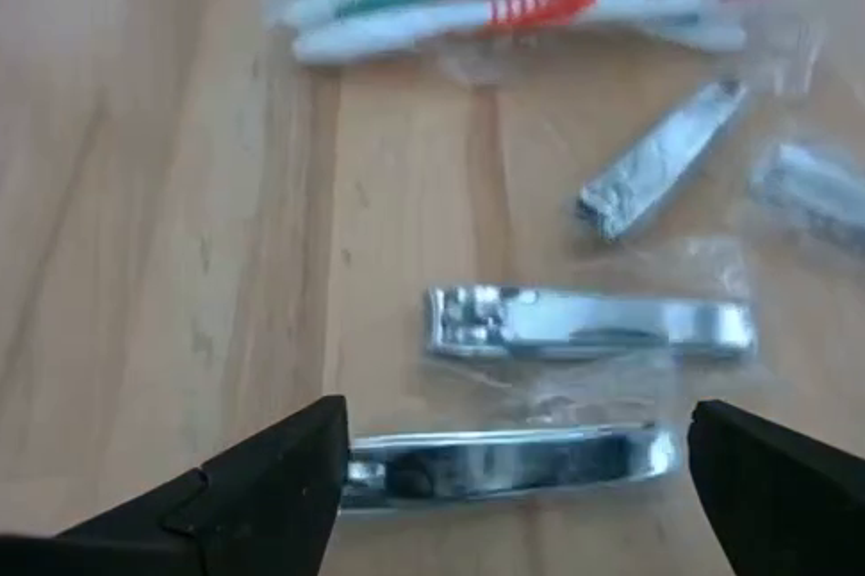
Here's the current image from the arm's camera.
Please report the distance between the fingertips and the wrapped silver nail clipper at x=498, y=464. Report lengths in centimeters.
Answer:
Roughly 1.0 centimeters.
